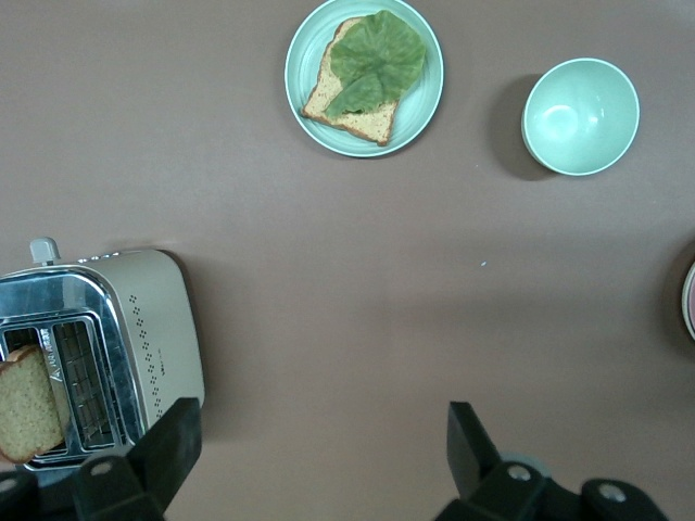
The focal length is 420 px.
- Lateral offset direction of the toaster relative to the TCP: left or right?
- Pretty sure it's left.
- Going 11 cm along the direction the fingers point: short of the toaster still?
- yes
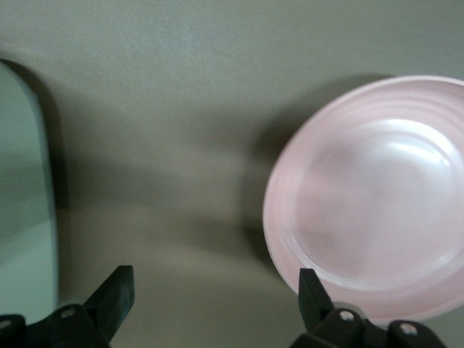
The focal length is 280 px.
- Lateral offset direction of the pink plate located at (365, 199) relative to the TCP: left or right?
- Pretty sure it's right.
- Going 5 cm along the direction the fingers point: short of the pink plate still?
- yes
